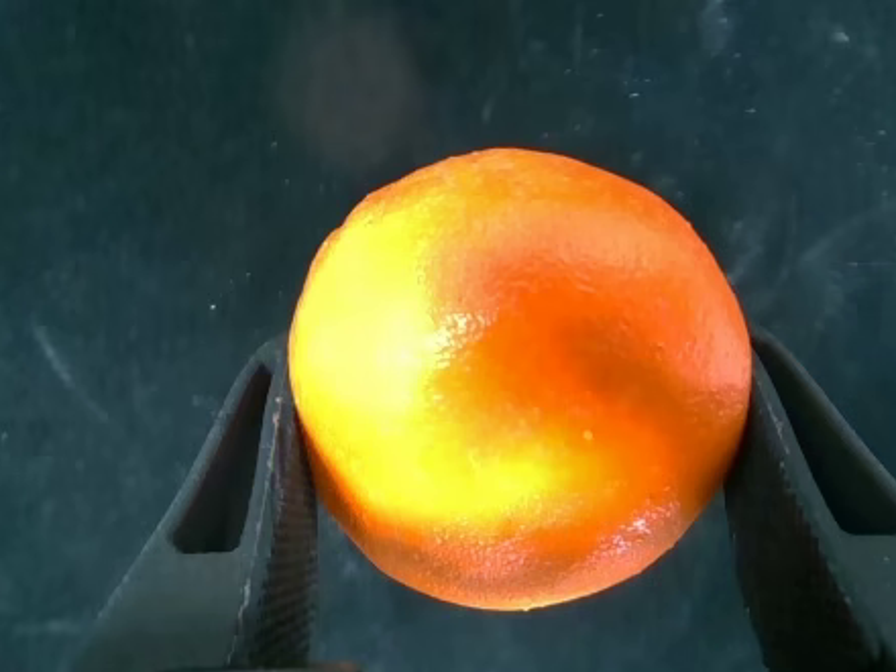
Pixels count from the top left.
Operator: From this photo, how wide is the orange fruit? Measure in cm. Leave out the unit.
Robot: 6.5
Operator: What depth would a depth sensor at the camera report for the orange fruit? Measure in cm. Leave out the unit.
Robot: 8.2
